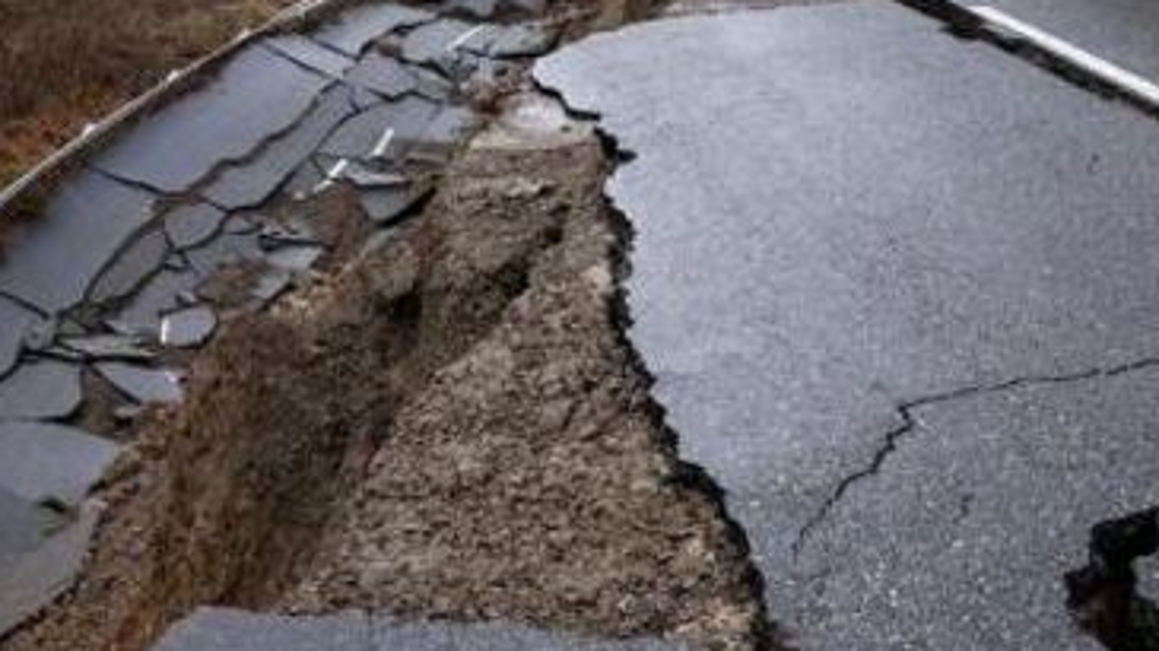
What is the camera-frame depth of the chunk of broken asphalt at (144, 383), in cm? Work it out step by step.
Edges: (95, 368), (181, 378)
Physical span parallel to the image plane ≈ 38.4 cm
Span in the image = √((181 − 95)² + (378 − 368)²) = 87 px
Focal length ≈ 1250 px
Depth = focal length × physical span / span in the image = 1250 × 38.4 / 87 = 551.7 cm
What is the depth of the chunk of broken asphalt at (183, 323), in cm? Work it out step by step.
Edges: (156, 336), (218, 320)
Physical span parallel to the image plane ≈ 30.8 cm
Span in the image = √((218 − 156)² + (336 − 320)²) = 64 px
Depth = focal length × physical span / span in the image = 1250 × 30.8 / 64 = 601.6 cm
